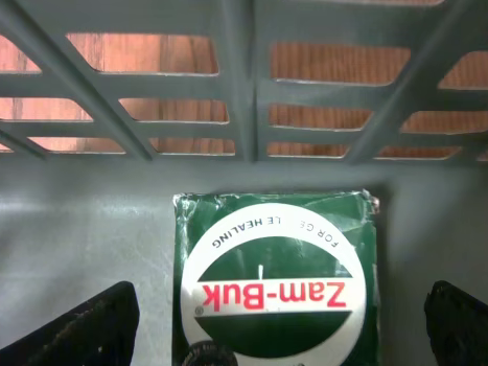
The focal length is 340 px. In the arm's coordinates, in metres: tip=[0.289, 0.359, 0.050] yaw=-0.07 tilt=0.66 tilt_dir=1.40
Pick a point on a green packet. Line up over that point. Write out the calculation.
Green packet: pixel (275, 298)
Spot straight below the gripper: (274, 300)
Gap right in the image ≈ 0.000 m
Gap up in the image ≈ 0.001 m
Image right, in the arm's axes = (cos(yaw), sin(yaw)) = (cos(-0.07), sin(-0.07)) = (0.998, -0.070)
Image up, in the arm's axes = (-sin(yaw), cos(yaw)) = (0.070, 0.998)
Move = gap right × image right + gap up × image up = 0.000 × (0.998, -0.070) + 0.001 × (0.070, 0.998) = (0.000, 0.001) m
Goal = tip + move = (0.289, 0.359) + (0.000, 0.001) = (0.289, 0.360) m
Length of the move = √(0.000² + 0.001²) = 0.001 m
Lined up before moving (within 0.02 m)? 0.001 < 0.02, so yes
